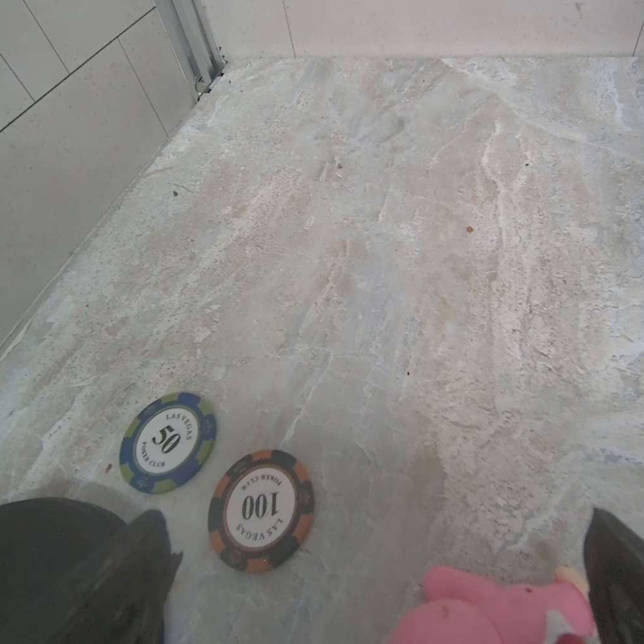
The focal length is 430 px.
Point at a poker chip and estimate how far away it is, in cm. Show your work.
Pixel: (261, 512)
Opposite edges: (214, 493), (309, 529)
Apparent size = sqrt((309 - 214)**2 + (529 - 493)**2) = 102 px
True size ~ 3.9 cm
Depth = focal length * true size / apparent size = 430 * 3.9 / 102 = 16.4 cm
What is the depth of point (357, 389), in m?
0.19
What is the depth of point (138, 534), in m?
0.08
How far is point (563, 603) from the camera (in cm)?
11.7
